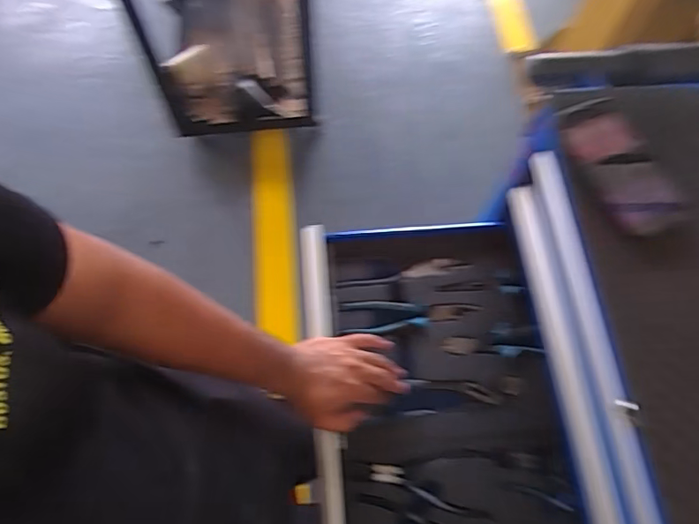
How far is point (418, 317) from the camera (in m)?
0.69
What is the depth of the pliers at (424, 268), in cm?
72.0
